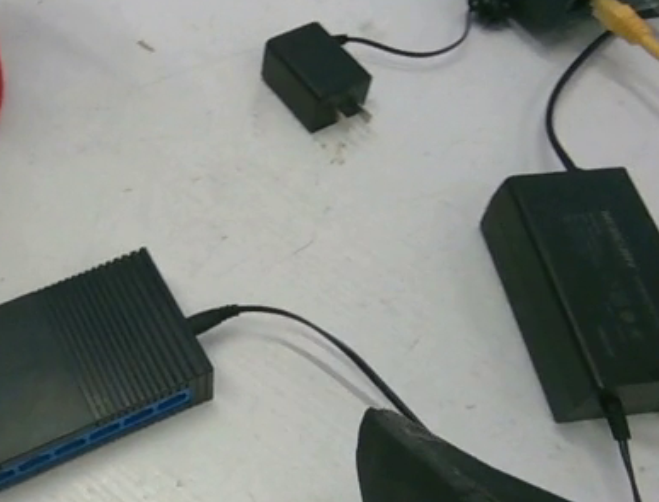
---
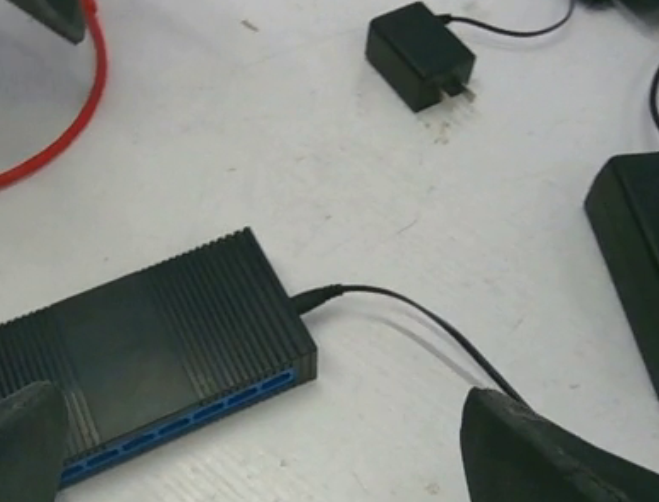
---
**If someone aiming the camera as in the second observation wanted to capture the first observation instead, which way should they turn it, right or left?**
right

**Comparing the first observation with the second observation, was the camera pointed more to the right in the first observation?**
yes

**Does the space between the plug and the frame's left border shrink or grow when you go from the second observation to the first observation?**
shrink

